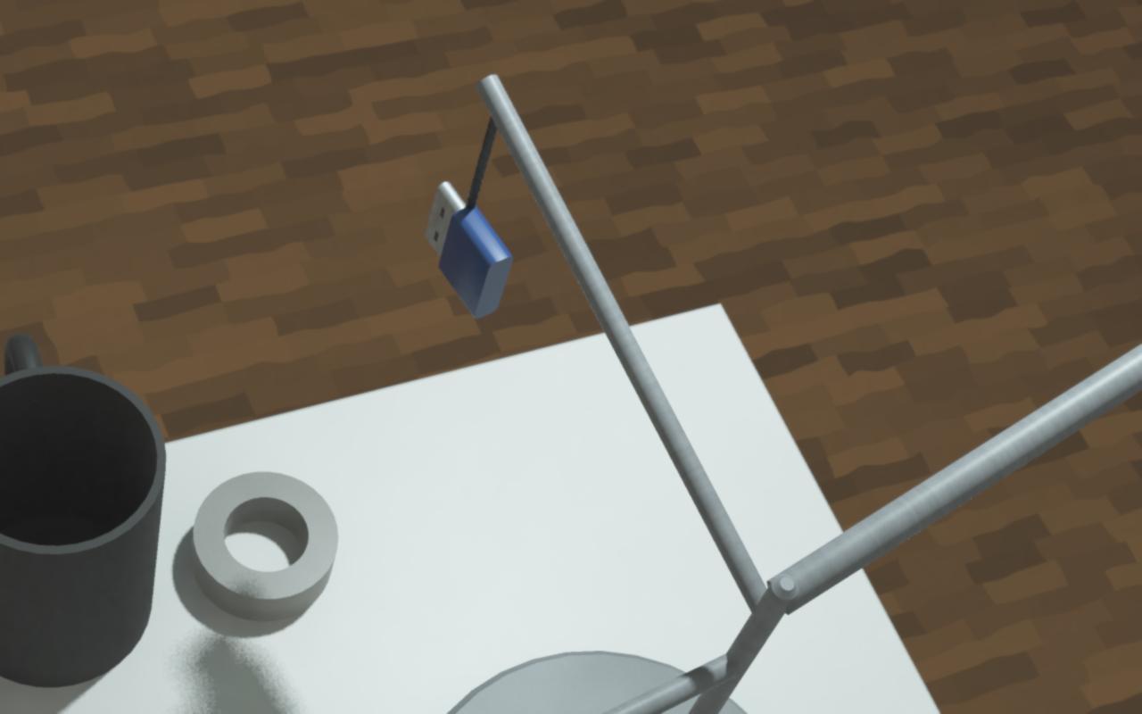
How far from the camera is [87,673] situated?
747 millimetres

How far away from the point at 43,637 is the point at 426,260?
49.73 inches

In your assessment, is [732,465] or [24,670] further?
[732,465]

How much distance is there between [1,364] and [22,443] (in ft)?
3.651

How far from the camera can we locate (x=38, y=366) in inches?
28.22

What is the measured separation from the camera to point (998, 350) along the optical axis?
205.0 centimetres

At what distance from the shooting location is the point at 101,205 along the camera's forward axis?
191.7 centimetres

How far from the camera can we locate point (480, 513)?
0.826 m

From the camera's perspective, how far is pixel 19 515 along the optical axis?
2.537ft

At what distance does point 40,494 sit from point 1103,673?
1315 mm

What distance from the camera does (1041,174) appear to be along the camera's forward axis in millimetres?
2196

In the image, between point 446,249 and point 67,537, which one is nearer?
point 446,249

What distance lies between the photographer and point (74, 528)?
0.780 m

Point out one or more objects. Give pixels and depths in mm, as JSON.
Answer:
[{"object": "plug", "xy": [467, 252], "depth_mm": 654}]

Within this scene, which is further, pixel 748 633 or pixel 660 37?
pixel 660 37

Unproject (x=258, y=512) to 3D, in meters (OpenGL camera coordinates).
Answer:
(-0.121, -0.060, -0.797)

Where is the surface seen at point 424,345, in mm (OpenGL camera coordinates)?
(-136, 10, -1907)

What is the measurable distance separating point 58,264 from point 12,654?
1190mm
